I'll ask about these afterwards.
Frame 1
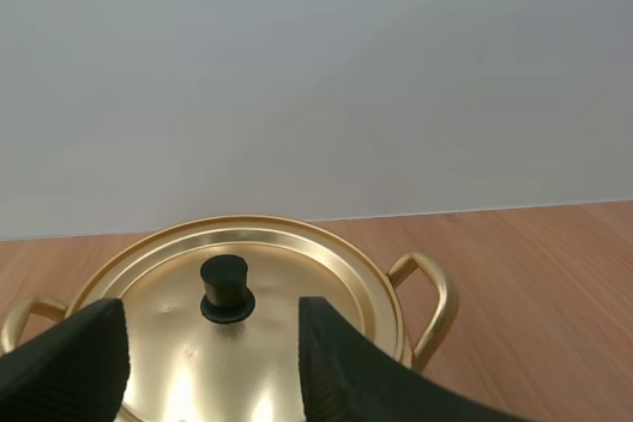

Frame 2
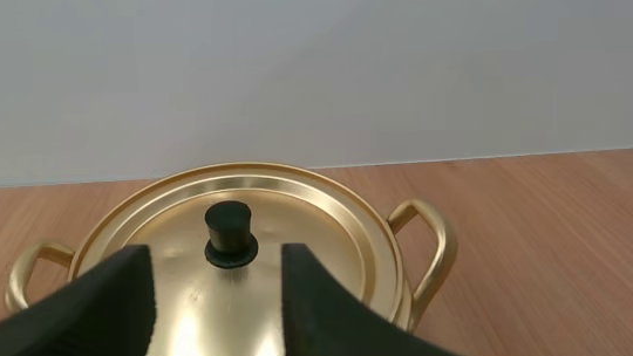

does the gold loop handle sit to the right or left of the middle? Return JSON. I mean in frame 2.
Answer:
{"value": "right"}
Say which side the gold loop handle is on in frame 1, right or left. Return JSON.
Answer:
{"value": "right"}
